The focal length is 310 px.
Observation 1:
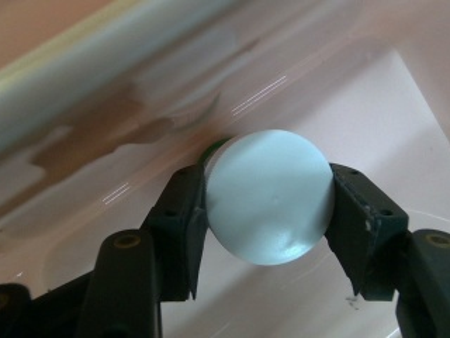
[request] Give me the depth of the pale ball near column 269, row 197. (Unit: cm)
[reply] 8.6
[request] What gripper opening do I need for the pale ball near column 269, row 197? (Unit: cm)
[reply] 3.7
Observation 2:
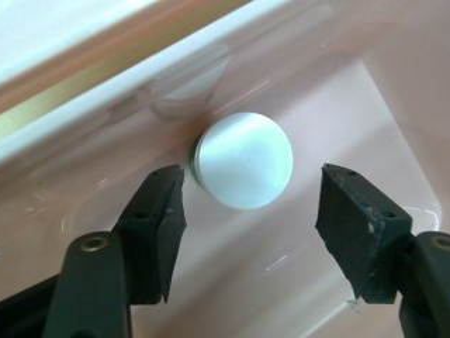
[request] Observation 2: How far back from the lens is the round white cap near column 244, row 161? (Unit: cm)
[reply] 12.4
